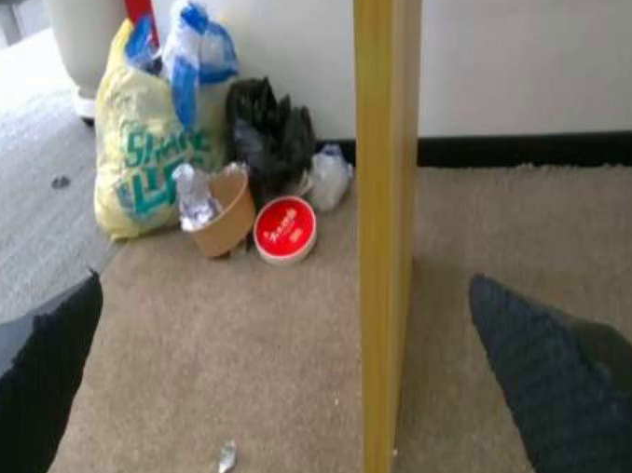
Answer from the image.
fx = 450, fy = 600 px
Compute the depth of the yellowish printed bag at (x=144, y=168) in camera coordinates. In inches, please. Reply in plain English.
The camera sees the yellowish printed bag at (x=144, y=168) at a depth of 35.2 inches.
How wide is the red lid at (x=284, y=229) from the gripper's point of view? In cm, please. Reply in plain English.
The span of the red lid at (x=284, y=229) from edge to edge is 11.6 centimetres.
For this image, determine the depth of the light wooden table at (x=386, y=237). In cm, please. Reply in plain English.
The camera sees the light wooden table at (x=386, y=237) at a depth of 34.3 centimetres.
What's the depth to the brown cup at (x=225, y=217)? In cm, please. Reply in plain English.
From the viewpoint of this photo, the brown cup at (x=225, y=217) is 82.0 centimetres away.
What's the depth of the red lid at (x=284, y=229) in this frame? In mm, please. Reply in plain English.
From the viewpoint of this photo, the red lid at (x=284, y=229) is 835 millimetres away.
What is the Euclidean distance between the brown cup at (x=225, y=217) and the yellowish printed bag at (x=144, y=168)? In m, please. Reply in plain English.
The distance of the brown cup at (x=225, y=217) from the yellowish printed bag at (x=144, y=168) is about 0.199 metres.
